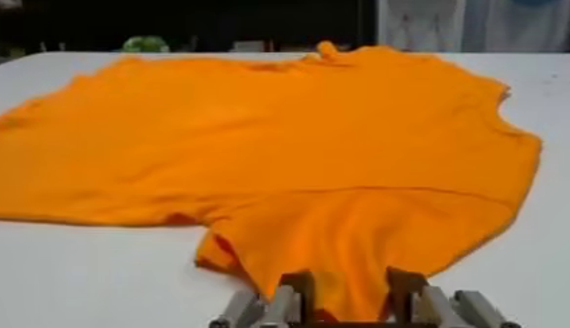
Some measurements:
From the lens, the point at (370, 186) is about 311 mm away.
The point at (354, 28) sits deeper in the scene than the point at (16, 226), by 1602 mm.
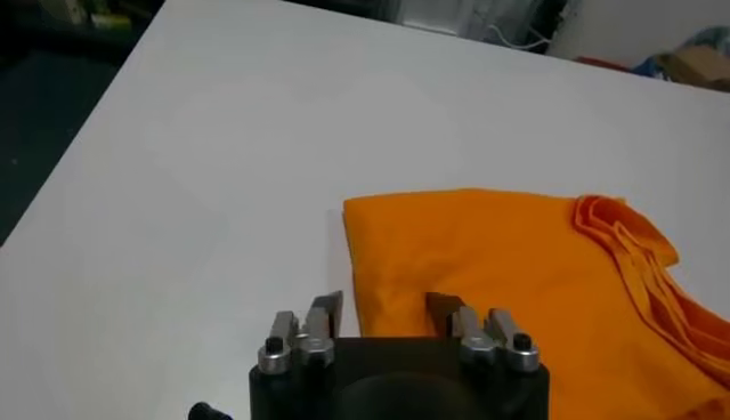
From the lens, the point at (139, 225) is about 237 mm away.
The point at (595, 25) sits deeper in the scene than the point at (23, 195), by 797 mm.
